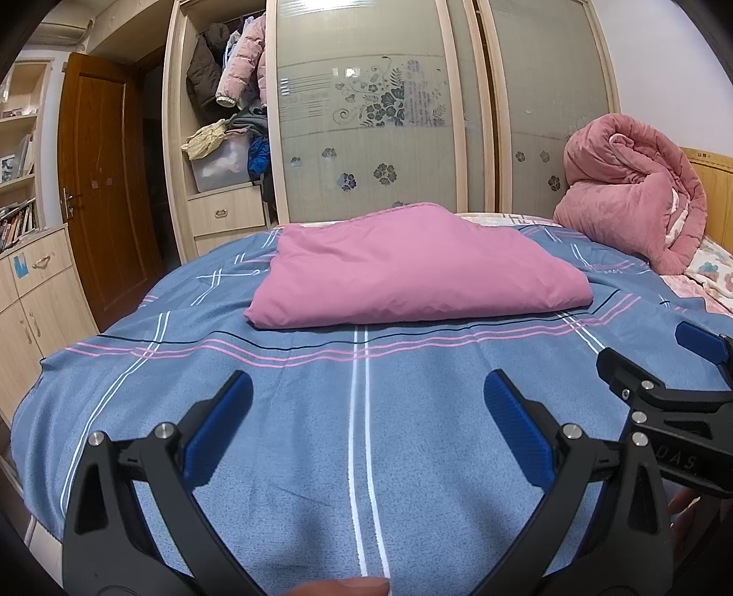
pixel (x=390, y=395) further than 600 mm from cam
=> nope
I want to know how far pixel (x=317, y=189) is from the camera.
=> Pixel (x=317, y=189) sits about 111.8 cm away.
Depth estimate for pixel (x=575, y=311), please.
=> I'd estimate 36.1 cm.
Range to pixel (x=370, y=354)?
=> Depth: 31.1 cm.
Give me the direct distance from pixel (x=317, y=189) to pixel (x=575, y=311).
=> Roughly 103.9 cm.
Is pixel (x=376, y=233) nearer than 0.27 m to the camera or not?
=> nope
